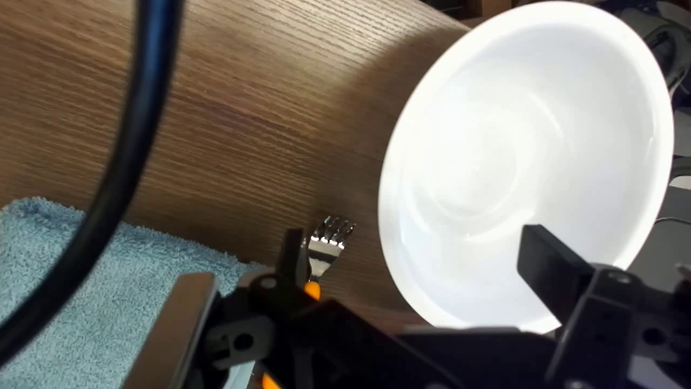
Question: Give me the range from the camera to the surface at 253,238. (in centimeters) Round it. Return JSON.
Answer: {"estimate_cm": 27}

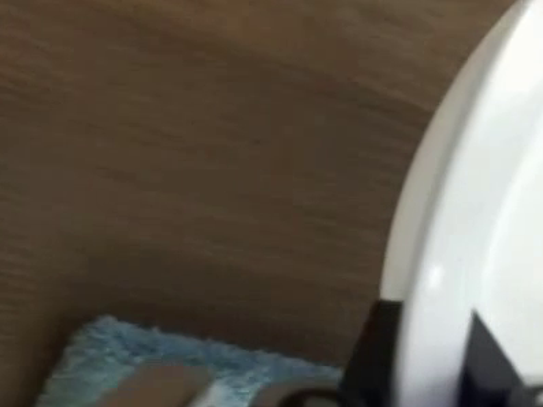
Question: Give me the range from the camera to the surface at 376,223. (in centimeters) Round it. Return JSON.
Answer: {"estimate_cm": 32}

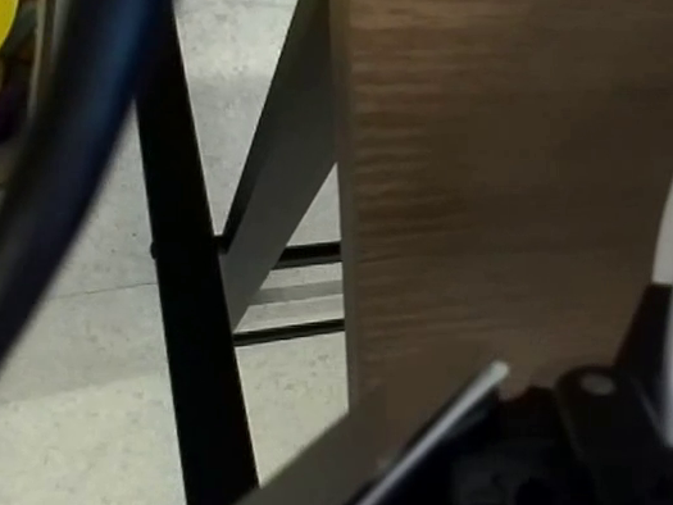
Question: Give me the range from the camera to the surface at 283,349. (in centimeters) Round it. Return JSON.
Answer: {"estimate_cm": 98}

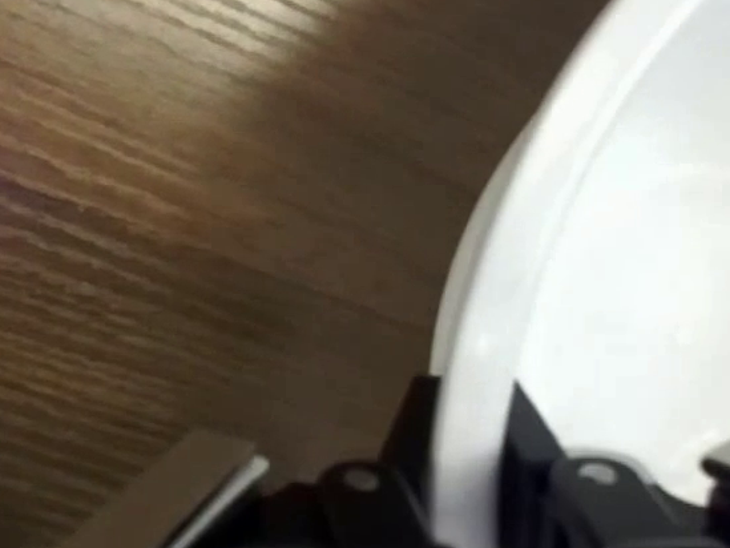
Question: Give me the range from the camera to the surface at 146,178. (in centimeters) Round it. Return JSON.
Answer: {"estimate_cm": 18}

